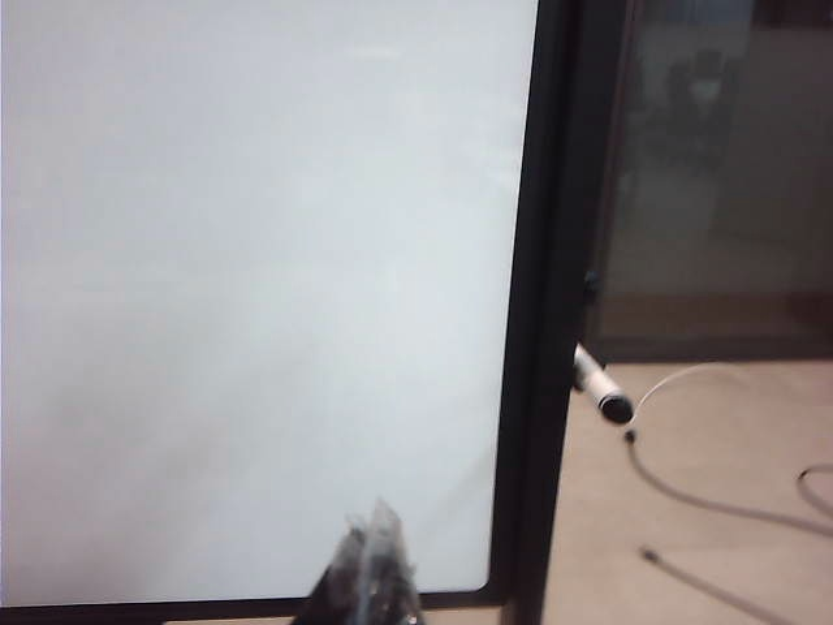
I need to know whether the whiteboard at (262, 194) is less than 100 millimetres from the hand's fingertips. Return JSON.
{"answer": false}
